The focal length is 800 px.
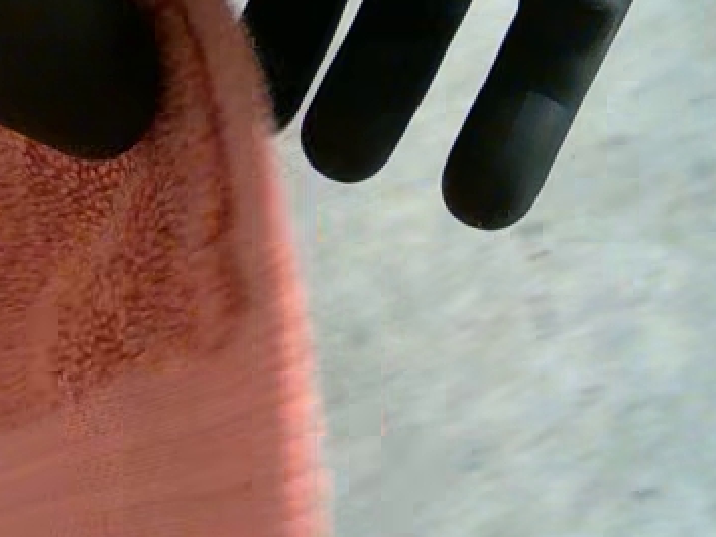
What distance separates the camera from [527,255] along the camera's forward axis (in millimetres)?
715

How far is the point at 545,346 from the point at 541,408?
0.172 feet

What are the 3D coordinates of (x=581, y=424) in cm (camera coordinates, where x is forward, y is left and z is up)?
(72.4, -18.8, -13.2)

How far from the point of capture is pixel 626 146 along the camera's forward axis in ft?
2.546

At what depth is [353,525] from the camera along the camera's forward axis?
61.6 cm

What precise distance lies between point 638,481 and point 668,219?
0.791 ft

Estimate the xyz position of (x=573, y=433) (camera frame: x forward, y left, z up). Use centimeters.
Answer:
(72.0, -18.1, -13.8)

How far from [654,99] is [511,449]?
36.2cm

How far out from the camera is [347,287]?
631 millimetres

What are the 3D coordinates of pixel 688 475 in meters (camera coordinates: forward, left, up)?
(0.774, -0.293, -0.183)

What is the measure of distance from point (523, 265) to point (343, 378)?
0.646ft

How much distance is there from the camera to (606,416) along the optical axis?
2.420 ft

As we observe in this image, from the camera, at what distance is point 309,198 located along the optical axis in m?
0.623

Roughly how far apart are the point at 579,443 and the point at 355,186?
11.61 inches

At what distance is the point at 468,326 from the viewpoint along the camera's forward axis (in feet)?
2.234

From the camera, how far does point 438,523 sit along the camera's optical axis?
2.135 ft

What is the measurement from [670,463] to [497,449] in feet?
0.607

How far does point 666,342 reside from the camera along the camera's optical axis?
2.547ft
